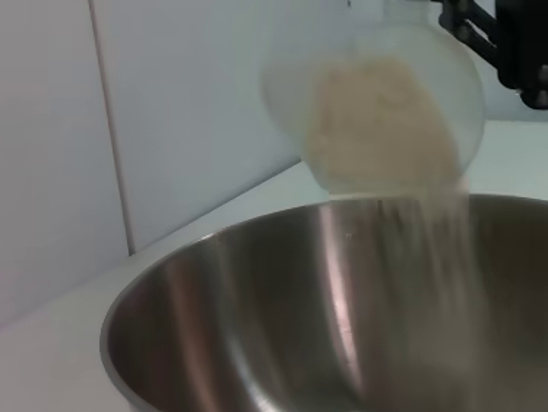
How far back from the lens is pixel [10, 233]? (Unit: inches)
Approx. 21.8 inches.

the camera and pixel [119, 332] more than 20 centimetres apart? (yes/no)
Yes.

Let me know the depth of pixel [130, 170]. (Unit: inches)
Approx. 25.2 inches.

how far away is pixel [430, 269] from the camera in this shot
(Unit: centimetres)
Approx. 41.9 centimetres.

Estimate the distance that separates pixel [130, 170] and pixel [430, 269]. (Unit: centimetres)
Approx. 28.8 centimetres.

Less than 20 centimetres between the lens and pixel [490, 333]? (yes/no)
No.

